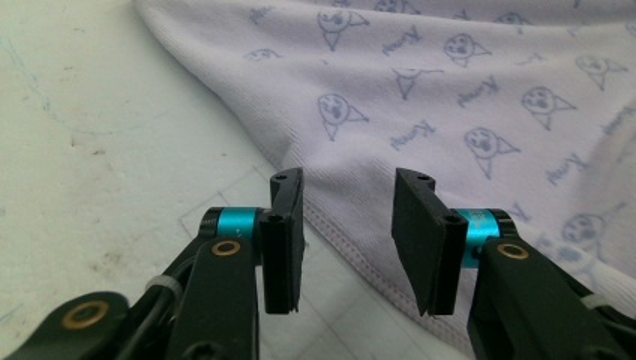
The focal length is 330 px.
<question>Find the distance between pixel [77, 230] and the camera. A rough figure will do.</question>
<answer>I'd estimate 13 cm.</answer>
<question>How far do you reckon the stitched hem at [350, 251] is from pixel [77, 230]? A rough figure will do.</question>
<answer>Roughly 11 cm.</answer>
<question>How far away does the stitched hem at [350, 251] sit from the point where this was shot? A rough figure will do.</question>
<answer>Roughly 13 cm from the viewpoint.</answer>
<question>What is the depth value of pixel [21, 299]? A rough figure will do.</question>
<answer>The camera is 11 cm from pixel [21, 299].</answer>
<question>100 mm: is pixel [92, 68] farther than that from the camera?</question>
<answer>yes</answer>
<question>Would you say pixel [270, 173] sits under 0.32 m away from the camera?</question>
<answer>yes</answer>
